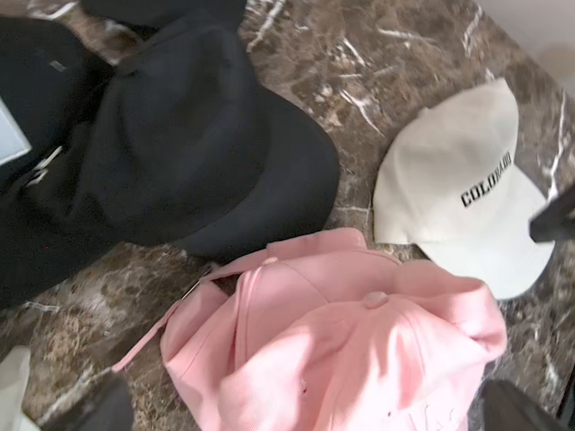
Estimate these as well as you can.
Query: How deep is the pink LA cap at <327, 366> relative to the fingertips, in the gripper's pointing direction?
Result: about 3 in
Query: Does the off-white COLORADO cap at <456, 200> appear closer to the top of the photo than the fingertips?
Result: yep
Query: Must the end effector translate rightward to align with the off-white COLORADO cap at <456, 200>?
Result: yep
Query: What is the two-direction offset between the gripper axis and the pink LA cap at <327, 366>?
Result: 1 in to the right, then 3 in down
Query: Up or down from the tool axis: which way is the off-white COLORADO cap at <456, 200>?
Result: down
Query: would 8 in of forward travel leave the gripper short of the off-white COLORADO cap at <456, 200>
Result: yep
